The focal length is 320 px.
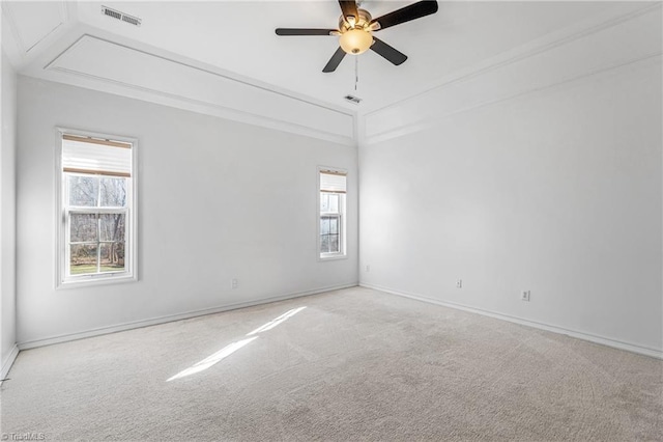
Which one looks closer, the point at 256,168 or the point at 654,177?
the point at 654,177

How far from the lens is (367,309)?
14.6ft

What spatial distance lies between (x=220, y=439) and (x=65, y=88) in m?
3.67

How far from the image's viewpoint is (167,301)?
12.8 feet

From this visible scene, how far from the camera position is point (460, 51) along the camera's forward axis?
141 inches

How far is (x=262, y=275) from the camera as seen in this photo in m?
4.75

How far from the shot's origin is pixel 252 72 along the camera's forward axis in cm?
412

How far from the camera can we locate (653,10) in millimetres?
2754

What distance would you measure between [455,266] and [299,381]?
2942mm

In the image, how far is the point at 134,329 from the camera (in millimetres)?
3633

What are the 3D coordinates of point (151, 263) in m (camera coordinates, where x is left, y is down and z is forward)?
(2.15, 0.50, 3.79)

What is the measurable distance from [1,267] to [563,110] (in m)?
5.57

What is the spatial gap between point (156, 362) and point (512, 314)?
395cm

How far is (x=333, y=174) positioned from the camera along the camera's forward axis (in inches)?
226

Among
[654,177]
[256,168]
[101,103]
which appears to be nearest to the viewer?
[654,177]

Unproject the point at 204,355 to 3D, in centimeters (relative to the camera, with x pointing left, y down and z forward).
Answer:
(119, 125, 295)

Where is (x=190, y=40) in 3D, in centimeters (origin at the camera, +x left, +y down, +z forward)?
(150, -191, 336)

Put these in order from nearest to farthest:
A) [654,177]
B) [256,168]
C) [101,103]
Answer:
[654,177], [101,103], [256,168]

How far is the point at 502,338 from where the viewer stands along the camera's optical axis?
3.35 meters

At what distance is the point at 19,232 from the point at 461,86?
17.2ft

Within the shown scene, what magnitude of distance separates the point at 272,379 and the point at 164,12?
3374 millimetres

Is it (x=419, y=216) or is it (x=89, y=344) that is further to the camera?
(x=419, y=216)
